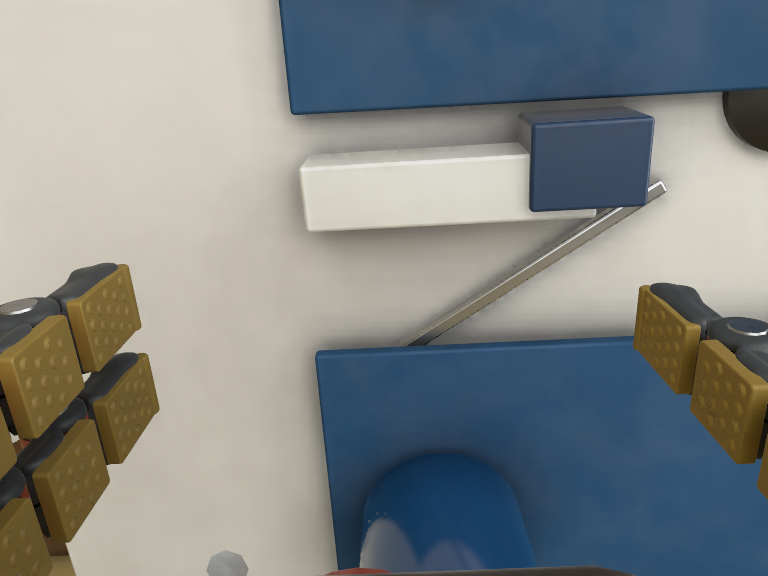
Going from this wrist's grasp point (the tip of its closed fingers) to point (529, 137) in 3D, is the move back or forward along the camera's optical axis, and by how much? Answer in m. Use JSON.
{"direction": "forward", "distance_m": 0.094}

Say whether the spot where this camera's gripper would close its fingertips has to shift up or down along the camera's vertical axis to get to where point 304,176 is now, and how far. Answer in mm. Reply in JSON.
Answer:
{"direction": "up", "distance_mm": 59}

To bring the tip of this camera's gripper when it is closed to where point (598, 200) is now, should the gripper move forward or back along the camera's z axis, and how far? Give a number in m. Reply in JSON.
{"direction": "forward", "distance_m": 0.097}

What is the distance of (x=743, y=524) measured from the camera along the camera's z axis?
0.362 metres

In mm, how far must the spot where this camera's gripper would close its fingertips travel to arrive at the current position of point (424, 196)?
117

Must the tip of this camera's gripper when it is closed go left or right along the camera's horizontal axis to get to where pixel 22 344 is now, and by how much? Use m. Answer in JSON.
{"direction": "left", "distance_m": 0.070}

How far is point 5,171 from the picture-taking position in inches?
11.94

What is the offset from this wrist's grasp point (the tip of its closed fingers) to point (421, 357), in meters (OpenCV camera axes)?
(0.018, 0.026, 0.152)

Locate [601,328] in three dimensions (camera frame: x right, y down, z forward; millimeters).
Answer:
(117, 22, 335)

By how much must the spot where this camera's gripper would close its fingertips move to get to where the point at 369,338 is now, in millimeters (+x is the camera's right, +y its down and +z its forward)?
(-9, 17, 169)

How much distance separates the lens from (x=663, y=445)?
1.118ft

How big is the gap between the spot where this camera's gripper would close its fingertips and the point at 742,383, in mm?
84

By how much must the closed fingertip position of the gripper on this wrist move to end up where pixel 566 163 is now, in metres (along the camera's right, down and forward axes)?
(0.076, -0.063, 0.092)

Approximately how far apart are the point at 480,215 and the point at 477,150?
30 millimetres

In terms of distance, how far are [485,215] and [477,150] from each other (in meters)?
0.030

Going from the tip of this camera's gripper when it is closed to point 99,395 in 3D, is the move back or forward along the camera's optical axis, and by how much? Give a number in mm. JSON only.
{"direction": "back", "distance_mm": 19}

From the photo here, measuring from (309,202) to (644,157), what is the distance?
0.144 m

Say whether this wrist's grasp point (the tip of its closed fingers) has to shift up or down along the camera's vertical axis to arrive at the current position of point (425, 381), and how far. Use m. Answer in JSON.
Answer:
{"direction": "down", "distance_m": 0.039}

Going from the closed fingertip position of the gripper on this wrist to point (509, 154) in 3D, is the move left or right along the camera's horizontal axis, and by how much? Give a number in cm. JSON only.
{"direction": "right", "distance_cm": 5.3}

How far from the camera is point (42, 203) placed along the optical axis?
0.309m
